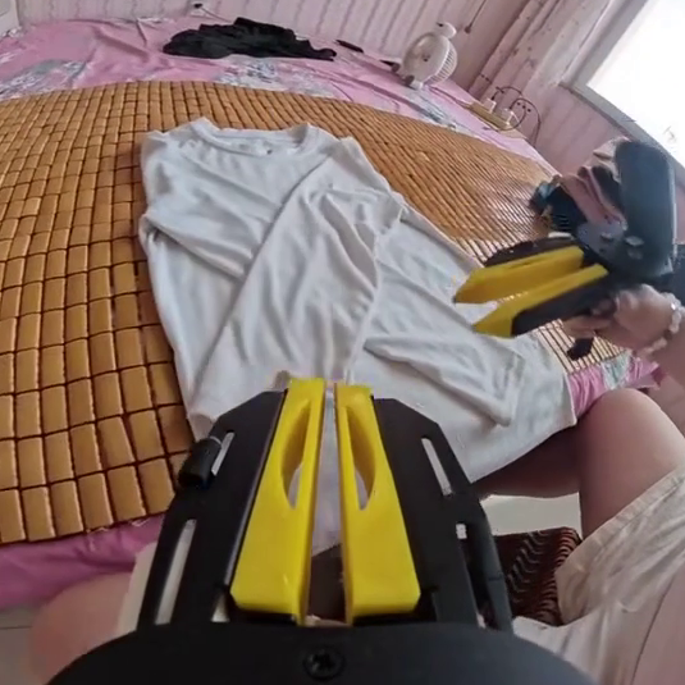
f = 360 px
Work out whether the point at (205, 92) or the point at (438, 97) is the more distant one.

I think the point at (438, 97).

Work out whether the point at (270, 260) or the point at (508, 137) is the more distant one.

I think the point at (508, 137).

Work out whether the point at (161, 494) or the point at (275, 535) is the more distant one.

I think the point at (161, 494).

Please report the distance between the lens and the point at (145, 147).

Roughly 41.7 cm from the viewpoint.

